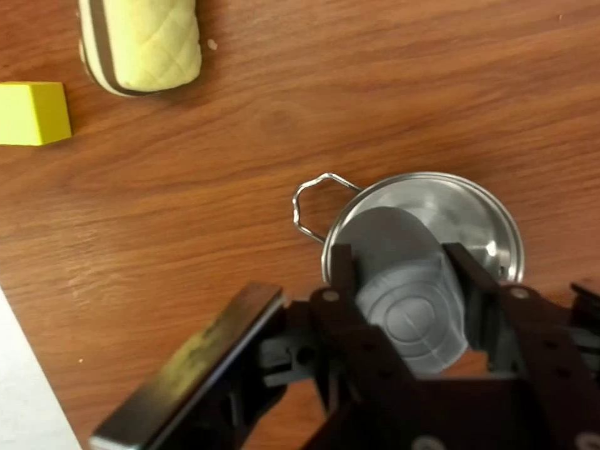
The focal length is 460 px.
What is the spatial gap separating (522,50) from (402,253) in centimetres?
14.0

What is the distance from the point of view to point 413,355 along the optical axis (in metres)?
0.148

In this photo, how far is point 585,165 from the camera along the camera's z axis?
0.782ft

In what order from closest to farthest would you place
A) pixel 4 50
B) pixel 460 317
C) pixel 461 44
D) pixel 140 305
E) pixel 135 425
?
pixel 135 425
pixel 460 317
pixel 461 44
pixel 4 50
pixel 140 305

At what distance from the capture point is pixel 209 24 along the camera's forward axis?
24.0 cm

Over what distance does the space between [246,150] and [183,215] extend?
58mm

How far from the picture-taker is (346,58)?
237 mm

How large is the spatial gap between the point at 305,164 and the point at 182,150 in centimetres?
7.2

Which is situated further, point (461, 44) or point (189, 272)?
point (189, 272)

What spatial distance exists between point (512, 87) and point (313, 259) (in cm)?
14.5

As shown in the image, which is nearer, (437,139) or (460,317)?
(460,317)

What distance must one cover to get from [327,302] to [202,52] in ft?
0.581

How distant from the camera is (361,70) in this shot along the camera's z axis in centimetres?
23.7

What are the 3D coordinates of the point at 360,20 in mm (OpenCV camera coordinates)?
(31, -103, 229)

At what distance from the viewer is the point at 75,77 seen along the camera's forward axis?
0.857 feet

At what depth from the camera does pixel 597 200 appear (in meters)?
0.244

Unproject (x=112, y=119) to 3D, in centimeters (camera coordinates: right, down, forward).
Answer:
(-10.6, -6.0, 26.7)

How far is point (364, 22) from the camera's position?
229mm

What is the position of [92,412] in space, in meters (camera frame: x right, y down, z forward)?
(-0.155, 0.141, 0.351)

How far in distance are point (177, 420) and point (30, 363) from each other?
4.858ft

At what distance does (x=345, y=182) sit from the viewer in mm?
259

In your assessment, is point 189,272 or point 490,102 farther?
point 189,272

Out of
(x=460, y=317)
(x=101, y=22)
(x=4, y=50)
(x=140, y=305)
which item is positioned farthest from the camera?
(x=140, y=305)
